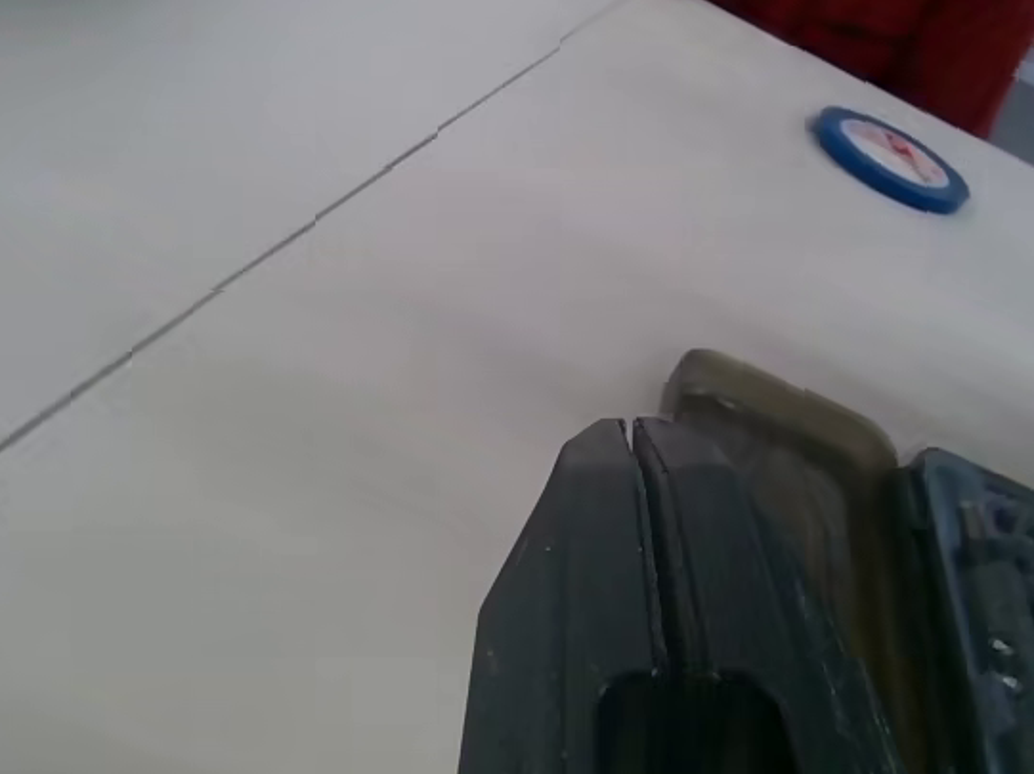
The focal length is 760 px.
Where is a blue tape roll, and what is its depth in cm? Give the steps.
Pixel: (868, 148)
Edge pixels: (816, 116), (962, 204)
Span in the image = sqrt((962 - 816)^2 + (204 - 116)^2) = 170 px
Real span: about 10.8 cm
Distance from the camera = focal length * real span / span in the image = 760 * 10.8 / 170 = 48.3 cm
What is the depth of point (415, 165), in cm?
28.0
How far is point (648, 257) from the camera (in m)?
0.294
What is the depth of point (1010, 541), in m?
0.223
